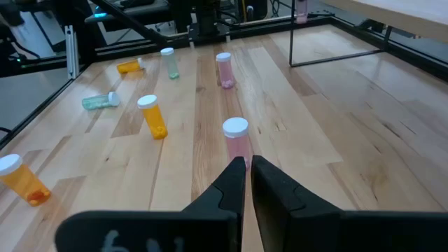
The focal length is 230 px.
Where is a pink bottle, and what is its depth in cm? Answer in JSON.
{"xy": [222, 57], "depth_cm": 39.4}
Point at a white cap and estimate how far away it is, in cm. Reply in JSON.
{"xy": [235, 125], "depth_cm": 23.3}
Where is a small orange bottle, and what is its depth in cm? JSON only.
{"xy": [17, 177], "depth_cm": 23.9}
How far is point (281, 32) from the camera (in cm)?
66.5
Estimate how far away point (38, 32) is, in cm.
336.6
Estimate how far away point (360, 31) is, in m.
0.554
